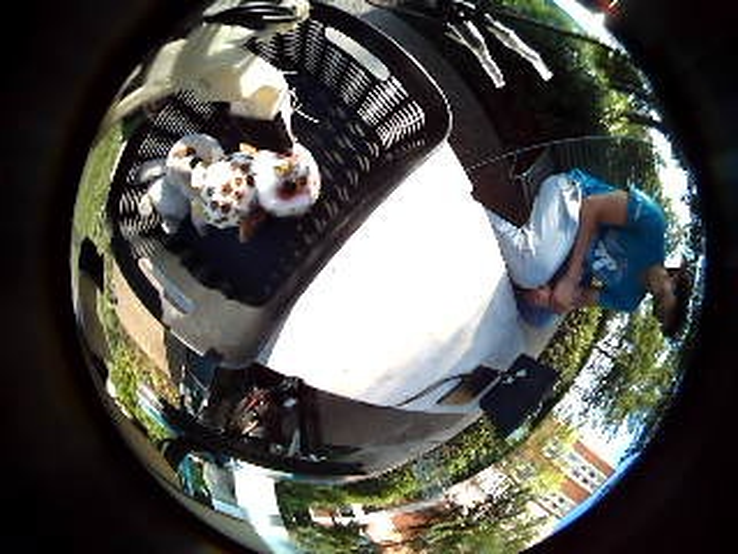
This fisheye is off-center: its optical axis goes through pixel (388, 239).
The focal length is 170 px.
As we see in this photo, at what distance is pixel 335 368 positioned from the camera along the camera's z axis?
0.341 metres

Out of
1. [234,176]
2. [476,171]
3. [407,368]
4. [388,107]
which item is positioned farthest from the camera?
[476,171]

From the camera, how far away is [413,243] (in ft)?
1.050

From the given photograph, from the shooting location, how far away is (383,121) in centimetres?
20.0

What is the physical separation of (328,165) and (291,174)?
0.094 m

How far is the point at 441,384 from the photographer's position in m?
0.506

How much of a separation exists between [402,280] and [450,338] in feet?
0.850

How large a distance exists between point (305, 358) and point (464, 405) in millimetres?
988

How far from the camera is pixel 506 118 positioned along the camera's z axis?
789 mm

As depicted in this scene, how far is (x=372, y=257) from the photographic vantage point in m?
0.297

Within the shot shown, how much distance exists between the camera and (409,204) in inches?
11.66

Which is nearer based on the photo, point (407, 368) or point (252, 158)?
point (252, 158)

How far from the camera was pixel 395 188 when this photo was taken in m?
0.131

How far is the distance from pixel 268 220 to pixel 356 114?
0.205 metres

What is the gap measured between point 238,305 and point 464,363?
66.8 centimetres

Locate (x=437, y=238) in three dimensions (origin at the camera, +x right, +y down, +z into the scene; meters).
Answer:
(0.103, -0.033, 0.337)

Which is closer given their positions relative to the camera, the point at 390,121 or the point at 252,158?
the point at 252,158

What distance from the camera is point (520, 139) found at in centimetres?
82.5

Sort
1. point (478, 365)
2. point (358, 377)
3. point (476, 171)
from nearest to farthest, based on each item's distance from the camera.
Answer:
point (358, 377), point (478, 365), point (476, 171)

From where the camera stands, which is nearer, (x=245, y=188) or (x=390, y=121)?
(x=245, y=188)

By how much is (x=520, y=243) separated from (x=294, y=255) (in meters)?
0.611

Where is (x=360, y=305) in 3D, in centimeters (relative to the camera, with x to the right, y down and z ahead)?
(-4.5, 9.3, 31.5)

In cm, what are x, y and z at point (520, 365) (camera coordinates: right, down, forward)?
(81.0, 66.0, 74.8)
